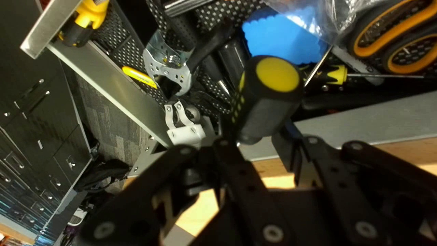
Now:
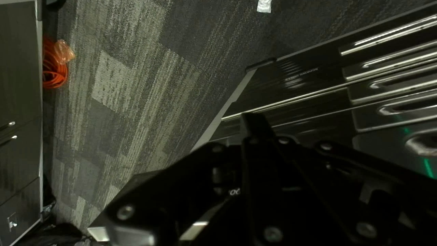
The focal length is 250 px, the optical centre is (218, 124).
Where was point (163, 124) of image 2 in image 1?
hidden
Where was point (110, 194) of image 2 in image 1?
[141, 129]
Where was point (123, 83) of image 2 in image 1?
hidden
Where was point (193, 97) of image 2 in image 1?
hidden
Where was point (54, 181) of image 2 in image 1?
[92, 126]
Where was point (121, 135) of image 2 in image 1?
hidden
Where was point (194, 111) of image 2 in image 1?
hidden
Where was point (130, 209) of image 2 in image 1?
on the gripper
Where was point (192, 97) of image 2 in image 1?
hidden
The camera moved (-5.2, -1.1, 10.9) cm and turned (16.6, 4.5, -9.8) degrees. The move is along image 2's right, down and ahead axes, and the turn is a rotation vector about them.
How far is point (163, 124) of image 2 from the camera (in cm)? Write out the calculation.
In image 1: hidden, so can't triangulate
Depth ≈ 139.8 cm
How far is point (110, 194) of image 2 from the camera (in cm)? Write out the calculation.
In image 1: (141, 129)
Lens distortion: small
Corrected for the turn = (141, 129) rotated by (-16.6, -4.5, 9.8) degrees = (109, 189)
Parallax in y = 189 - 194 = -5 px, too small to triangulate
Depth ≈ 186.6 cm
